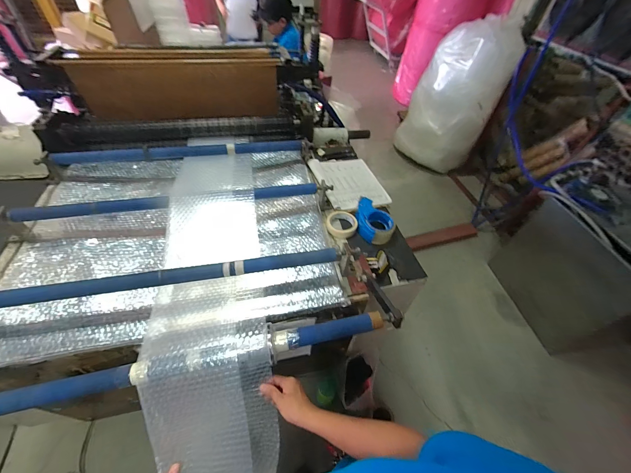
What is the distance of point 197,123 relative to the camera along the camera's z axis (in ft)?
3.384

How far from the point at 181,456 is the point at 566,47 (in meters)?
2.388

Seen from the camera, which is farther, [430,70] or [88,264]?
[430,70]

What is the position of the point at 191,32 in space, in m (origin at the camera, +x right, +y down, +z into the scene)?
(-1.025, -1.681, 2.228)

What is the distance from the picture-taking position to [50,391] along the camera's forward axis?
1.474 ft

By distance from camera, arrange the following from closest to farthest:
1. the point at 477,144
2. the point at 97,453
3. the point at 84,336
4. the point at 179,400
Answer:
the point at 179,400, the point at 84,336, the point at 97,453, the point at 477,144

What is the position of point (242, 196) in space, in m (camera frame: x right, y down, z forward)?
(-0.211, -0.116, 0.784)

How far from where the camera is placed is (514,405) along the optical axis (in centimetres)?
132.1

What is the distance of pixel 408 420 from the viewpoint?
4.087ft

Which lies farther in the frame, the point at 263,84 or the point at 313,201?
the point at 263,84

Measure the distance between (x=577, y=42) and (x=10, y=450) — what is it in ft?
10.479

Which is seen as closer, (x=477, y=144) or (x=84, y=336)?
(x=84, y=336)

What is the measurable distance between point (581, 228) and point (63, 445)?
2.322 meters

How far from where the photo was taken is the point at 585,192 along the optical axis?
4.415ft

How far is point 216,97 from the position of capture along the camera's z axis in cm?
110.0

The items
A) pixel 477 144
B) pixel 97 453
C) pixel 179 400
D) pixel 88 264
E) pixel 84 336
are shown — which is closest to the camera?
pixel 179 400

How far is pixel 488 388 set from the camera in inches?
55.88

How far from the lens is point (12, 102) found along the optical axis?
5.287 feet

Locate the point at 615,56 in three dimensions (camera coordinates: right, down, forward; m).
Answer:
(1.561, -0.938, 1.406)

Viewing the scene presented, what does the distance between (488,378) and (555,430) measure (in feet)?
0.973

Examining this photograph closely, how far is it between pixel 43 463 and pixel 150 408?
1.045 m

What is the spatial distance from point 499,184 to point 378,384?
74.99 inches

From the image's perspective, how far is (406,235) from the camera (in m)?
2.068
